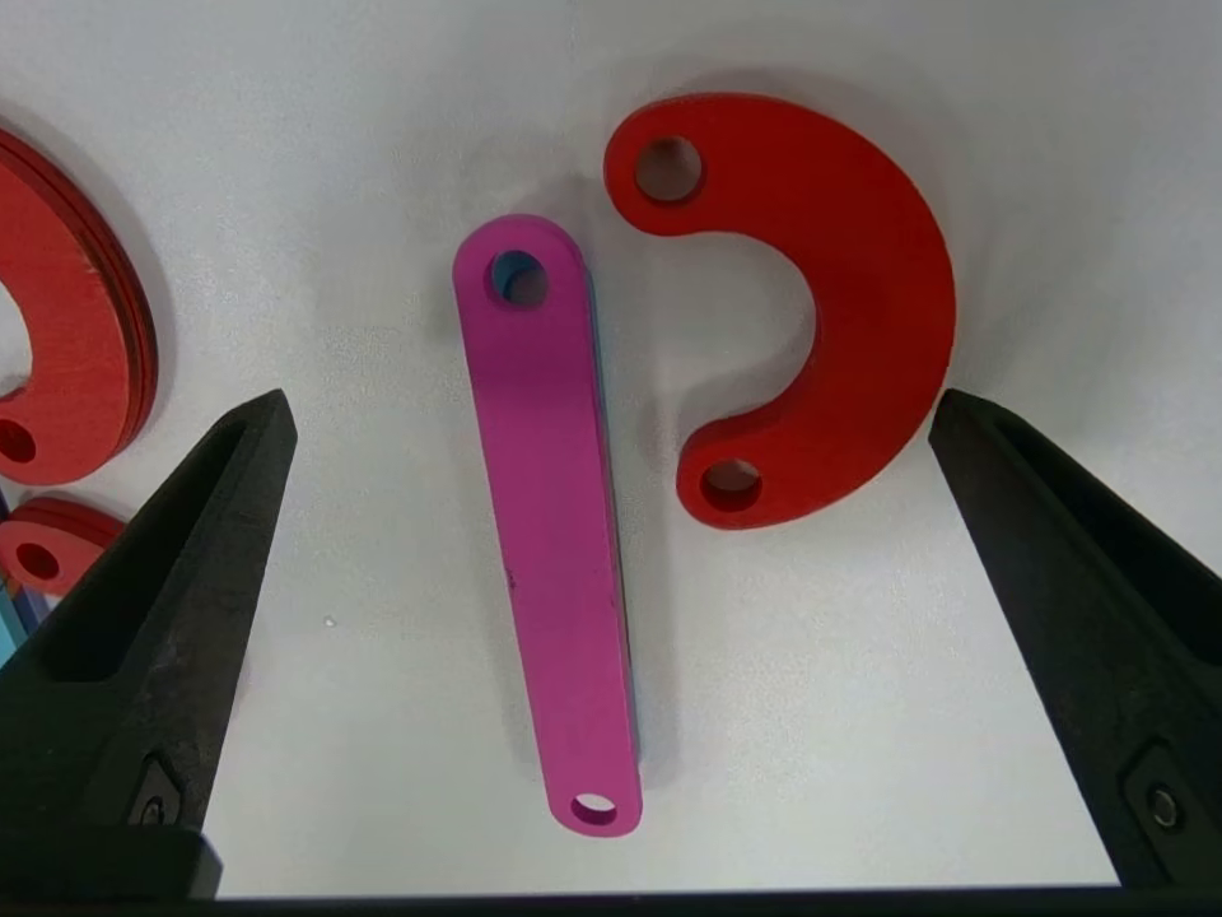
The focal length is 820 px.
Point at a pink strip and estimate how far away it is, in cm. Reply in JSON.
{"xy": [528, 341], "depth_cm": 12.6}
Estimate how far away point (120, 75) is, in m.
0.13
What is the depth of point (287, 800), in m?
0.21
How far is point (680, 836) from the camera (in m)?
0.18
